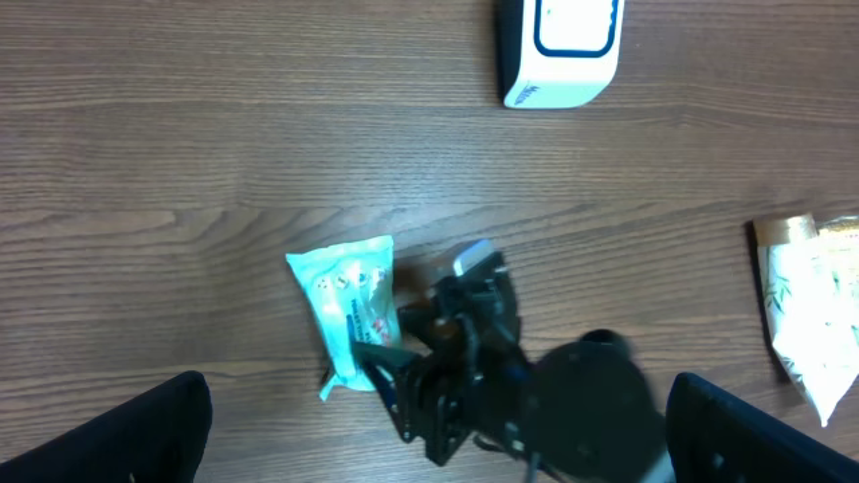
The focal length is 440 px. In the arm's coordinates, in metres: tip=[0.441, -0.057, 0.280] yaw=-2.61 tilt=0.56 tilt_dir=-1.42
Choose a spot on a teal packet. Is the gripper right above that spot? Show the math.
Teal packet: at (344, 273)
Going straight down, the gripper lands at: (356, 302)
Error right in the picture ≈ -0.010 m
Error up in the picture ≈ 0.024 m
Picture right, in the arm's axes = (cos(yaw), sin(yaw)) = (cos(-2.61), sin(-2.61)) = (-0.862, -0.507)
Picture up, in the arm's axes = (-sin(yaw), cos(yaw)) = (0.507, -0.862)
Move = error right × picture right + error up × picture up = -0.010 × (-0.862, -0.507) + 0.024 × (0.507, -0.862) = (0.021, -0.016) m
Goal = tip + move = (0.441, -0.057) + (0.021, -0.016) = (0.462, -0.073) m
Length of the move = √(0.021² + (-0.016)²) = 0.026 m
Lined up (within 0.02 m)? 0.026 ≥ 0.02, so no
